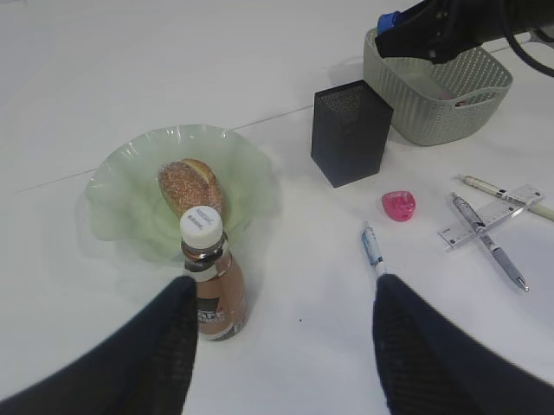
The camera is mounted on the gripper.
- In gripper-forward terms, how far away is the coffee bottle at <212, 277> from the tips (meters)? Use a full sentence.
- Along the gripper's pointing direction, the coffee bottle at <212, 277> lies ahead of the fingertips by 0.205 m.
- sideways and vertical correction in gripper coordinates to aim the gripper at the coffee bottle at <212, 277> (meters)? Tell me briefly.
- The gripper should go 0.058 m left and 0.120 m down.
